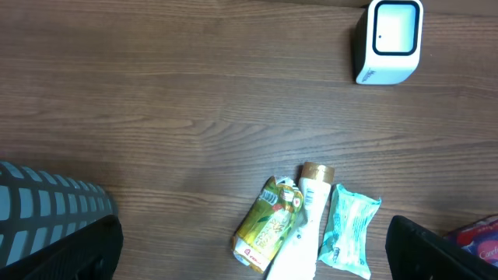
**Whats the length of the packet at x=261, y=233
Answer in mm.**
Looks like 136 mm.

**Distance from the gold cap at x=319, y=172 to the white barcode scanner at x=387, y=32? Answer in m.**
The distance is about 0.252 m.

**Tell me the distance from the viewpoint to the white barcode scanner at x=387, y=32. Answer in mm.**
It's roughly 401 mm from the lens.

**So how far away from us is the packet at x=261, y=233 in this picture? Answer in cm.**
36.0 cm or so.

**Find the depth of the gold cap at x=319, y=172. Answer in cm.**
37.5 cm from the camera.

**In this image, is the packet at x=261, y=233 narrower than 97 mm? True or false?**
true

